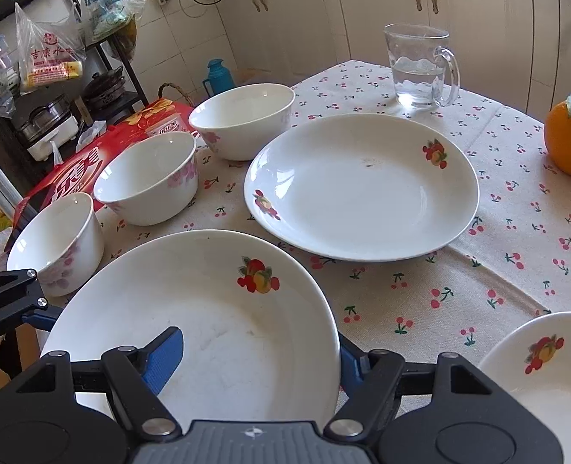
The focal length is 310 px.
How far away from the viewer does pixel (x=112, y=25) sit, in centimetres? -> 85.2 centimetres
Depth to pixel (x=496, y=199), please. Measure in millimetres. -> 230 millimetres
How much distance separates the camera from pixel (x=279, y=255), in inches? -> 5.9 inches
